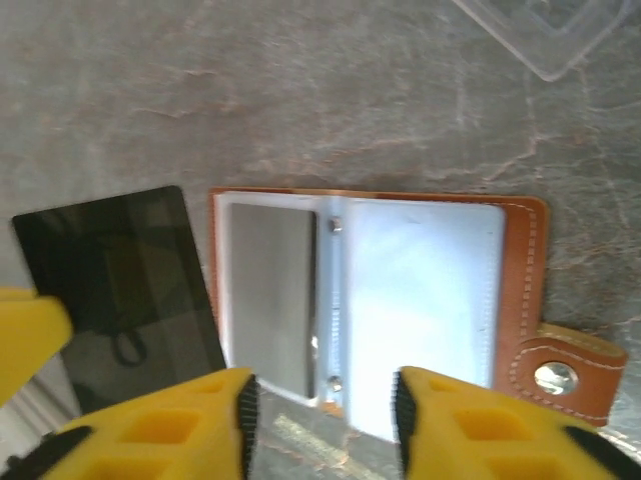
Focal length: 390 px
Query: Locate a black card with one point.
Result: (110, 265)
Query: Is the point at (311, 320) further away from the camera than the point at (594, 35)?
Result: yep
Query: Tell me the distance between the camera and the point at (364, 256). (Unit: centimeters)
Result: 14.8 centimeters
